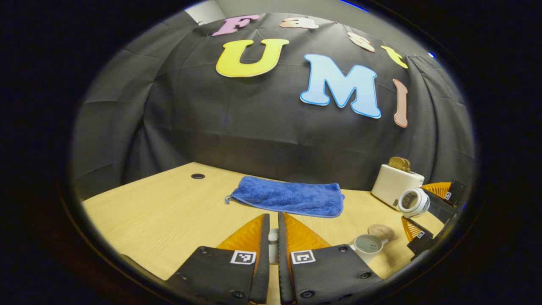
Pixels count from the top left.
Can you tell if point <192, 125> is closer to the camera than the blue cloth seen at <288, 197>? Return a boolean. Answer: False
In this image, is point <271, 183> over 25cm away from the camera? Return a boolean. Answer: True
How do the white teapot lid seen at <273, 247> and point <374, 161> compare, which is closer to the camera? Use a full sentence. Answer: Comparing the white teapot lid seen at <273, 247> with point <374, 161>, the nearer to the camera is the white teapot lid seen at <273, 247>.
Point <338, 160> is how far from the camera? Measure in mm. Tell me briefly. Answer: From the lens, point <338, 160> is about 551mm away.
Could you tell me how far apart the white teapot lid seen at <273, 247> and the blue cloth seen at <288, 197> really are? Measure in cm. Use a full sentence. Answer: From the white teapot lid seen at <273, 247> to the blue cloth seen at <288, 197> it is 33.3cm.
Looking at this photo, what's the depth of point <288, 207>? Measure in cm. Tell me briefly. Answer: Point <288, 207> is at a depth of 36.8cm.
